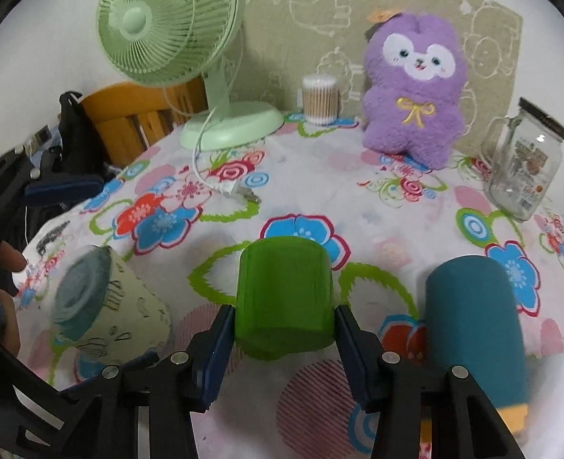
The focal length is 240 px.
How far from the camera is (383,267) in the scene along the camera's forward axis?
0.551 feet

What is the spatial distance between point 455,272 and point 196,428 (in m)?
0.177

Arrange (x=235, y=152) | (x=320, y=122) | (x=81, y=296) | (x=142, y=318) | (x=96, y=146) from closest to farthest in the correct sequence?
1. (x=81, y=296)
2. (x=142, y=318)
3. (x=235, y=152)
4. (x=320, y=122)
5. (x=96, y=146)

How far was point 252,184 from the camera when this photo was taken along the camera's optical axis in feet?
0.820

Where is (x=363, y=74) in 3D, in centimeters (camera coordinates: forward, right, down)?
(30.3, 12.3, -24.1)

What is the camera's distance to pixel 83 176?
0.106 meters

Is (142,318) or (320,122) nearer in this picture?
(142,318)

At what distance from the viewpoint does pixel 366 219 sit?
0.202 metres

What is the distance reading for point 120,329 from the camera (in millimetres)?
97

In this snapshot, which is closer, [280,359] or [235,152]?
[280,359]

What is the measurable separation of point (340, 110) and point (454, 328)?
36.5 cm

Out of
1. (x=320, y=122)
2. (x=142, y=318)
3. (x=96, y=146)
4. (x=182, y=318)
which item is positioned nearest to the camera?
(x=142, y=318)

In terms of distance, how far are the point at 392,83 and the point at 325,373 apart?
29.3 cm

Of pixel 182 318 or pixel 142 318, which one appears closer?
pixel 142 318

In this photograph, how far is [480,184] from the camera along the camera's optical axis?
0.239 meters

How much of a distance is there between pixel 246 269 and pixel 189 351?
49 millimetres

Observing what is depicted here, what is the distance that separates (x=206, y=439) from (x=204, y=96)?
0.540 meters

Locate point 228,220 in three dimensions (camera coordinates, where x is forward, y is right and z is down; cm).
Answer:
(21.5, -4.8, -0.8)

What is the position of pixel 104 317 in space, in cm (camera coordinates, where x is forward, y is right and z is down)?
(8.9, -8.7, 4.0)

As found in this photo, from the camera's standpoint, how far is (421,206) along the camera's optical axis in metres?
0.211

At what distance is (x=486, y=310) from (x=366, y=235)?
0.117 meters

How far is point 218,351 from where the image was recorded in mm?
81

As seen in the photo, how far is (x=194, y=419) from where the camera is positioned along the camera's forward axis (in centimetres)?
10.3
